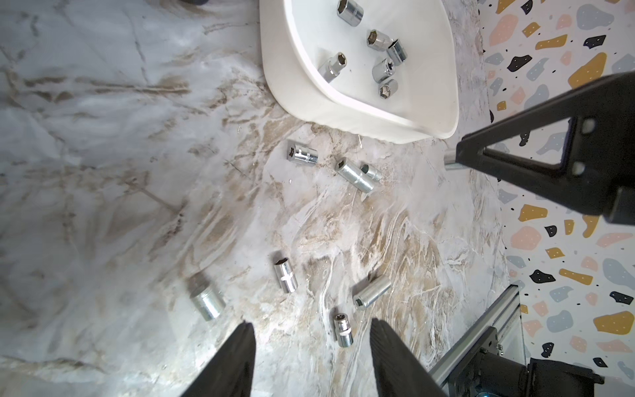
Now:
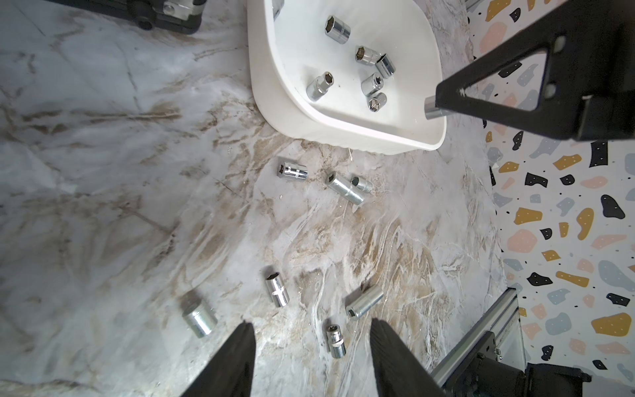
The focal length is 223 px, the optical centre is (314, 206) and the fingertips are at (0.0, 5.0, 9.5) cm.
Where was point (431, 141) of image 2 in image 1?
[443, 129]
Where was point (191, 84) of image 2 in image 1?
[200, 58]
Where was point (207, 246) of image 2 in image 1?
[216, 228]
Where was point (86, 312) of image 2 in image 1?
[91, 290]
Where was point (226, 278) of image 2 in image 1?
[234, 261]
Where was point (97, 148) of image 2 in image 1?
[102, 119]
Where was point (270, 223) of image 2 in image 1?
[279, 207]
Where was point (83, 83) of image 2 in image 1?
[89, 50]
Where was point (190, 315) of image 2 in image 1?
[198, 297]
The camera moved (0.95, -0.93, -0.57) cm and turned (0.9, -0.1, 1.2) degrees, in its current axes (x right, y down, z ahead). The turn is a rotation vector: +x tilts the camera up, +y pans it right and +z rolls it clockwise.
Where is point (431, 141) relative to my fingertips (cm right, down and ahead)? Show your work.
In image 1: (443, 129)
Lens distortion: small, but non-square pixels can throw off triangulation
Depth by eye ≈ 26.9 cm
Right of the camera ≈ 14.1 cm
Down from the camera ≈ -7.4 cm
Offset = (right, down, depth) − fingertips = (14.1, -7.4, 26.9) − (0.0, 5.0, 9.5) = (14.1, -12.4, 17.4) cm
Between the fingers? no
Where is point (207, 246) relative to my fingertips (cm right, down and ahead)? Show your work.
In image 1: (216, 228)
Lens distortion: small, but non-square pixels can throw off triangulation
Depth by eye ≈ 16.9 cm
Right of the camera ≈ -8.0 cm
Down from the camera ≈ 2.8 cm
Offset = (right, down, depth) − fingertips = (-8.0, 2.8, 16.9) − (0.0, 5.0, 9.5) = (-8.0, -2.2, 7.4) cm
Between the fingers? no
